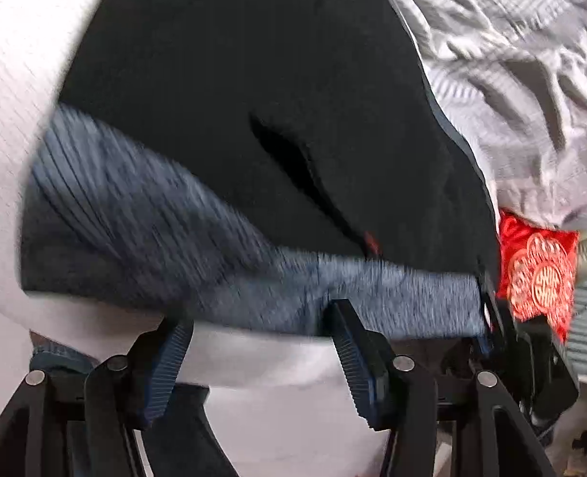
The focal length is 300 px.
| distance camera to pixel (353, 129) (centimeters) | 14.9 |
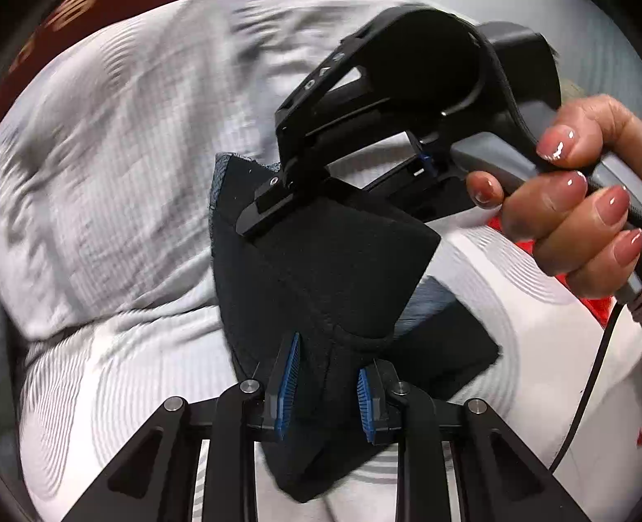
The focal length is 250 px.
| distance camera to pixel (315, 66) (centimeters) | 30.2 |
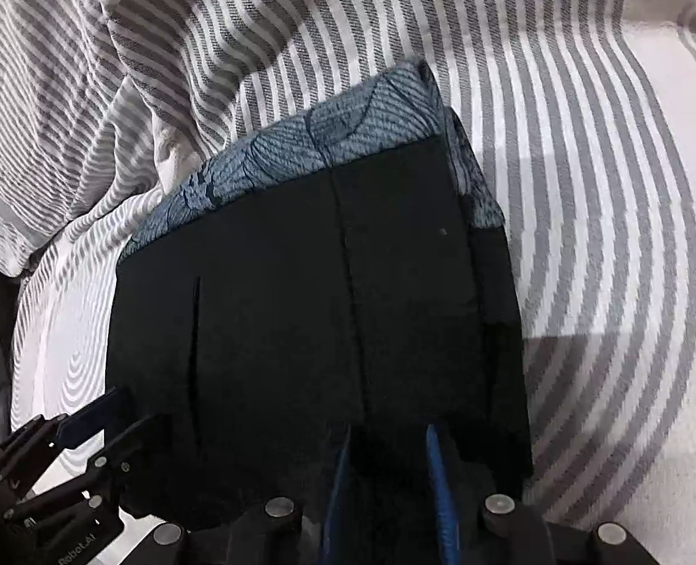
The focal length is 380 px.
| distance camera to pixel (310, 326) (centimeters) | 12.8 |
